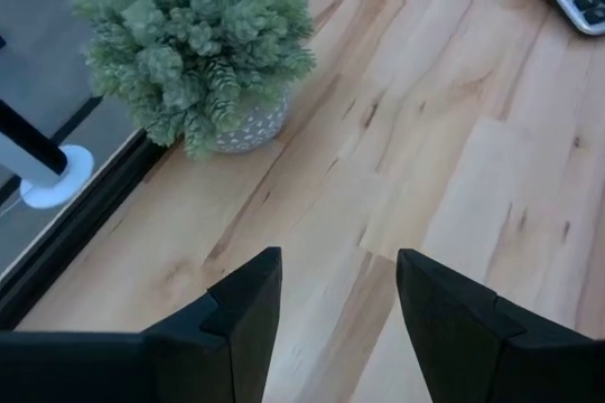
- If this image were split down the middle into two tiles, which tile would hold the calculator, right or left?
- right
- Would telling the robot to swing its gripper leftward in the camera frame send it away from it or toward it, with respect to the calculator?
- away from it
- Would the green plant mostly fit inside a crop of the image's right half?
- no
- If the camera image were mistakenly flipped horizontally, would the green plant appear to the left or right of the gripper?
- right
